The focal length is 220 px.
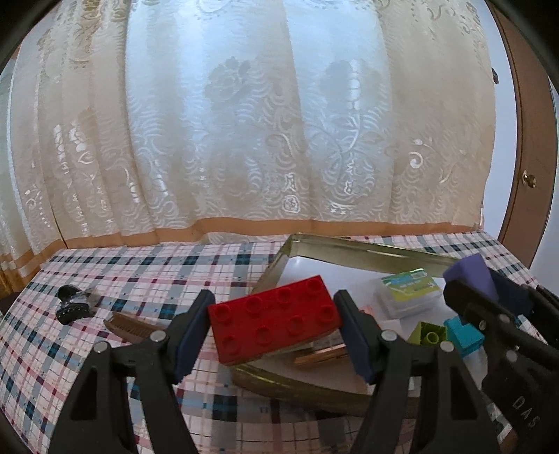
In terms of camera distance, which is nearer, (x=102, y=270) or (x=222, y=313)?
(x=222, y=313)

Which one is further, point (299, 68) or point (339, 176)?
point (339, 176)

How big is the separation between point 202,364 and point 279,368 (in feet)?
0.247

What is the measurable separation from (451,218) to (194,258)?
0.538 metres

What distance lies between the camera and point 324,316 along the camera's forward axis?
96 millimetres

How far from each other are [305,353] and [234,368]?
59mm

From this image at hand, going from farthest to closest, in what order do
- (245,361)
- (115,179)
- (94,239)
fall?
1. (94,239)
2. (115,179)
3. (245,361)

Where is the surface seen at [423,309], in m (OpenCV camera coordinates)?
(0.178, 0.084, 0.198)

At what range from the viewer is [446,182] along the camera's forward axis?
0.310 meters

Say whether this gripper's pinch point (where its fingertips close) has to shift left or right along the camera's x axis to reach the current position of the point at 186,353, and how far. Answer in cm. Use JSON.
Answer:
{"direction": "left", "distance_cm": 3.5}

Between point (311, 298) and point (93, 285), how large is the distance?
358mm

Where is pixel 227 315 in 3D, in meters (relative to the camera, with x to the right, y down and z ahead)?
(-0.022, 0.036, 0.095)

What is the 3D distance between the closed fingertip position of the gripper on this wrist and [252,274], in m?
0.166

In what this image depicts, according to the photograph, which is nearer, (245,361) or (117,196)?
(245,361)

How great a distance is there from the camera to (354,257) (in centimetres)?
27.8

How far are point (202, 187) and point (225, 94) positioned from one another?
16.1 centimetres

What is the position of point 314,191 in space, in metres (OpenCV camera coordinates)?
(0.067, -0.078, 0.339)

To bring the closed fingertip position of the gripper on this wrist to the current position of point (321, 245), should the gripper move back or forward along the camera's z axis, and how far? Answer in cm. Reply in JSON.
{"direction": "forward", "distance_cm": 15.9}

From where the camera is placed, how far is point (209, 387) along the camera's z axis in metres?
0.151

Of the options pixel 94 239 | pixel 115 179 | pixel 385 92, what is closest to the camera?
pixel 385 92

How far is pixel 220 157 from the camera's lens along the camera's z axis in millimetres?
314

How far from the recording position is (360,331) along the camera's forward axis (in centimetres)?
7.8

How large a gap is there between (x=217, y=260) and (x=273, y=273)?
4.68 inches

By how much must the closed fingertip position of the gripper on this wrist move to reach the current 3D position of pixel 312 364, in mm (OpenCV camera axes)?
(33, 69, 22)

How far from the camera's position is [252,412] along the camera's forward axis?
5.20 inches

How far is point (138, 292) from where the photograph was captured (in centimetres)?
25.4

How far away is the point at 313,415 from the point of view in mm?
127
